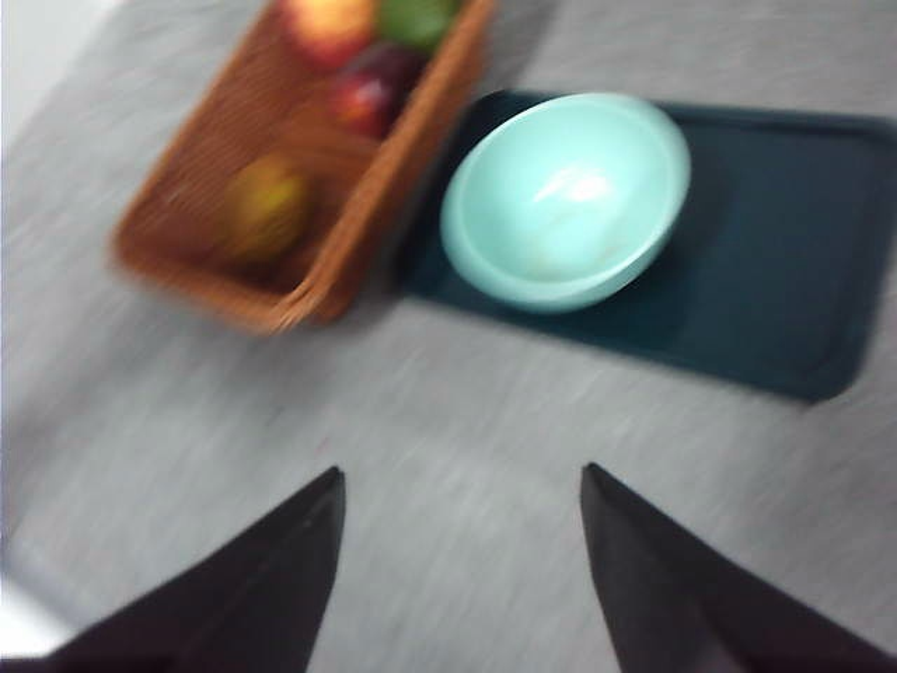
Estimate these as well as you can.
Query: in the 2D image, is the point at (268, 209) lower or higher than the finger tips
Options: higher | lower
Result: higher
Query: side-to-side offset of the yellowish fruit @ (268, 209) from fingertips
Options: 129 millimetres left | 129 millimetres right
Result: 129 millimetres left
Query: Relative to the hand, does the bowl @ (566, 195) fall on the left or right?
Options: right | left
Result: right
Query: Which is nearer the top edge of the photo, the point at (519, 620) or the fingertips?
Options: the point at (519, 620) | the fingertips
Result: the fingertips
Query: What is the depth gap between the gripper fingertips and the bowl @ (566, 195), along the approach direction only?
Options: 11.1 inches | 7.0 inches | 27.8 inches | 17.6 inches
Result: 11.1 inches
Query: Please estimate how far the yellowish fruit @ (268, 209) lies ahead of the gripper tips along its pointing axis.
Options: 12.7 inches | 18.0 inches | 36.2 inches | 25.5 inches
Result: 12.7 inches
